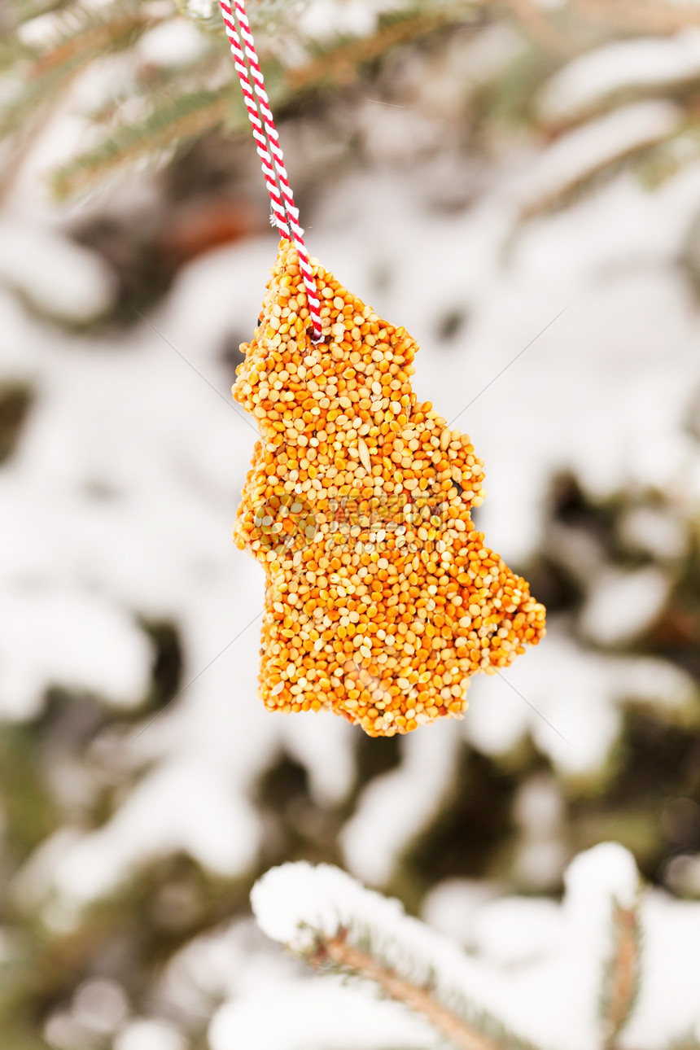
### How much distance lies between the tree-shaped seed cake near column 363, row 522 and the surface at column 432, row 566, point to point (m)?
0.017 m

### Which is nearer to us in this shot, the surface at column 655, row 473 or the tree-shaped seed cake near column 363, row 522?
the tree-shaped seed cake near column 363, row 522

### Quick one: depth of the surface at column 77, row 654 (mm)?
273 mm

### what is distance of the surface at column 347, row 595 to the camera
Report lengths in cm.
18.9 cm

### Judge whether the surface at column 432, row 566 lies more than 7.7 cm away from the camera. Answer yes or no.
yes

